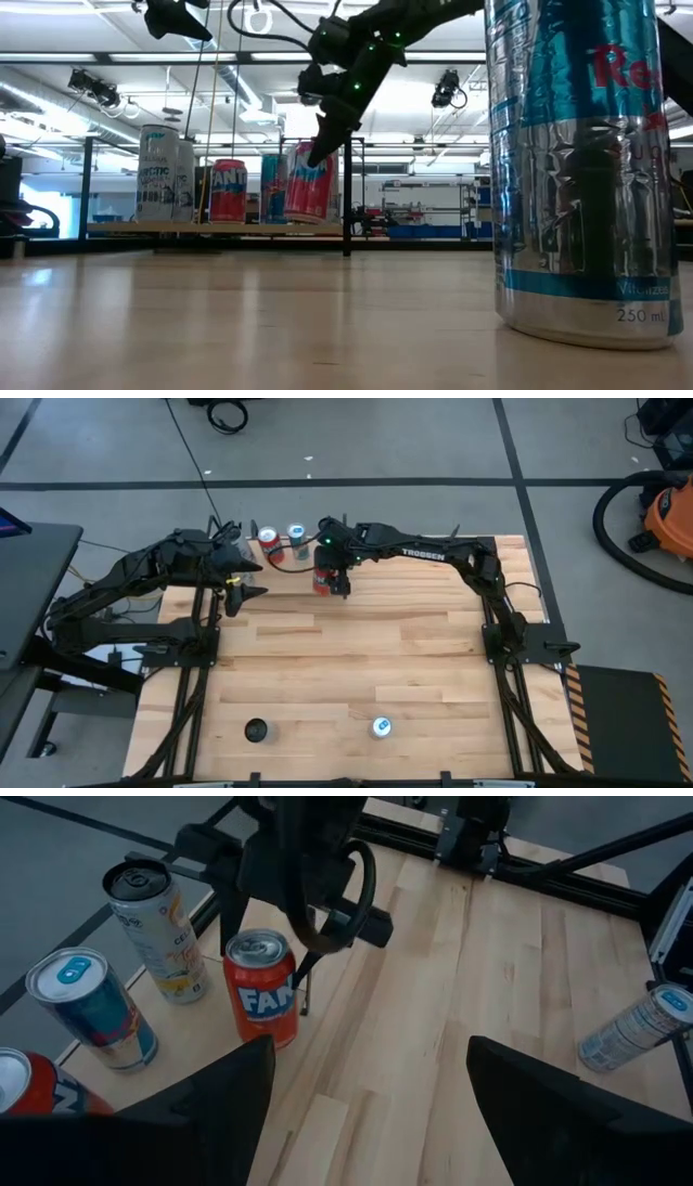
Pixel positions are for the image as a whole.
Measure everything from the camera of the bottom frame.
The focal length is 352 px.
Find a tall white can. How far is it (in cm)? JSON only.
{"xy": [157, 932], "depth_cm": 31.4}
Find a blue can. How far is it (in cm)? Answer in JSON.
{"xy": [93, 1008], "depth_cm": 26.6}
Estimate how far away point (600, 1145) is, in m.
0.06
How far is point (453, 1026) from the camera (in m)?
0.49
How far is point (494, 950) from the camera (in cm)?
59.0
